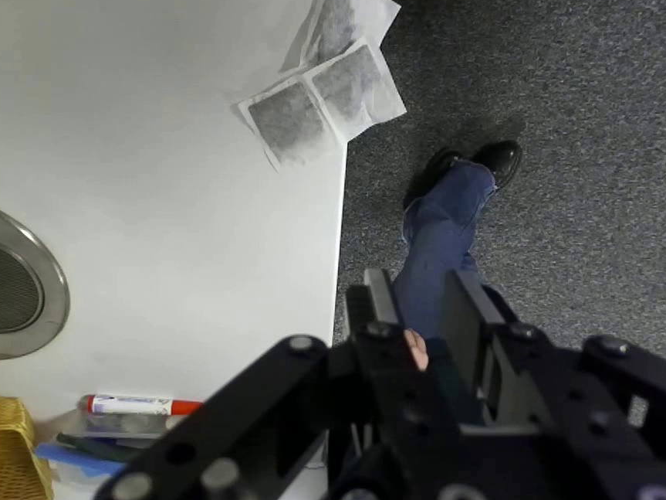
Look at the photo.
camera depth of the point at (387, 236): 1.900 m.
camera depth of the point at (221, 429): 0.094 m.
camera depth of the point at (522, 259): 2.001 m.
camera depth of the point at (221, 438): 0.092 m.
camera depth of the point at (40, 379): 0.681 m.
